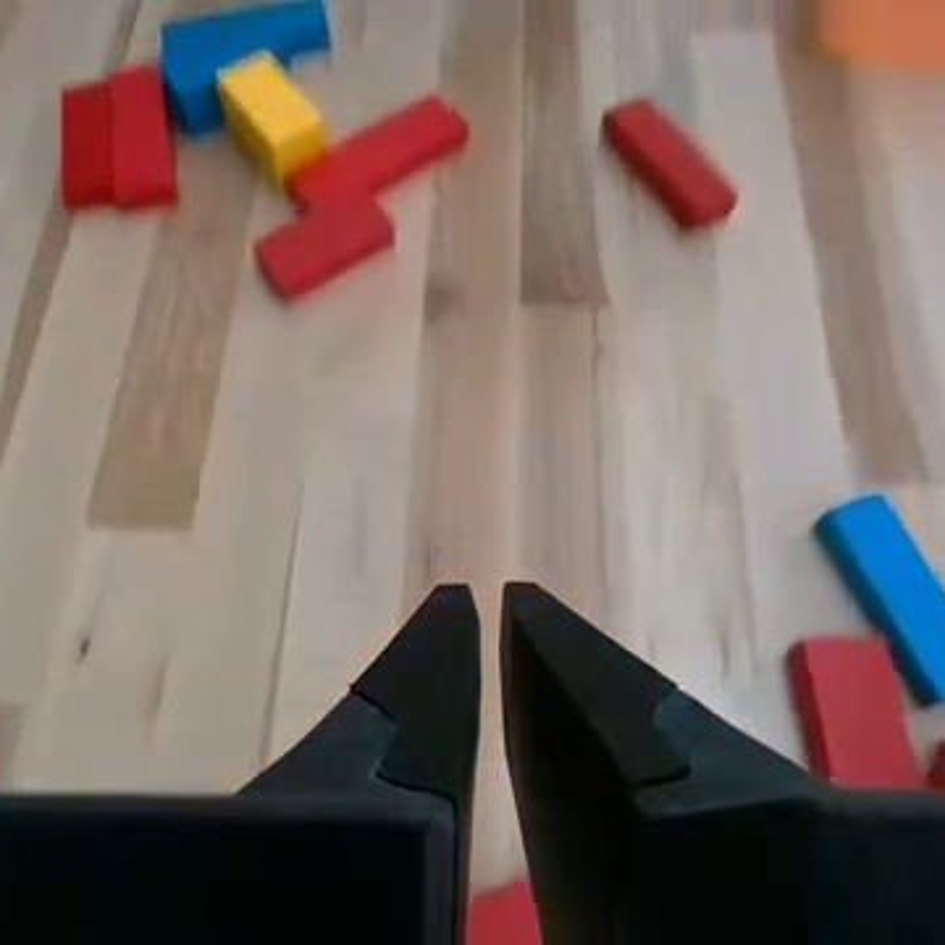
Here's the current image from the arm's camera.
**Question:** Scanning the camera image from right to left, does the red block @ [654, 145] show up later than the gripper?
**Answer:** no

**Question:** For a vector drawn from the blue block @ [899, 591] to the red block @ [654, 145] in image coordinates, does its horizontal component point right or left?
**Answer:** left

